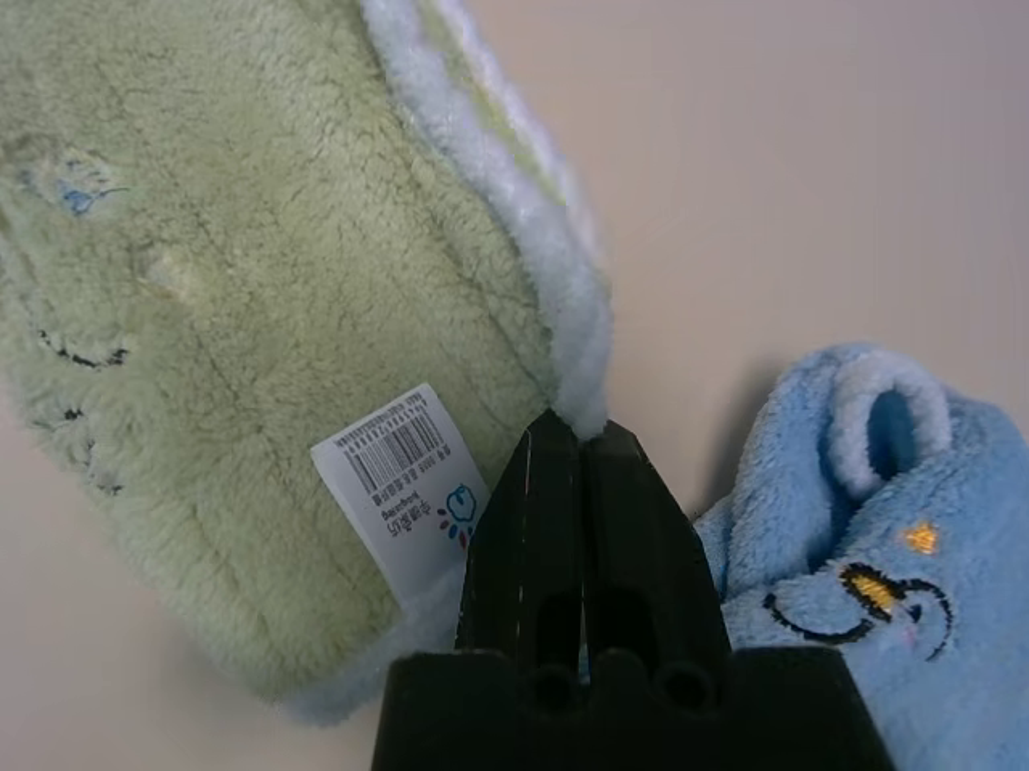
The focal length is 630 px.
One statement says the blue cloth @ <852, 546> is right of the image centre; another says it is left. Which should be rejected, the first or the second?
the second
Tapping the blue cloth @ <852, 546> on its right edge sends it which way, away from the centre or toward the centre of the image?
toward the centre
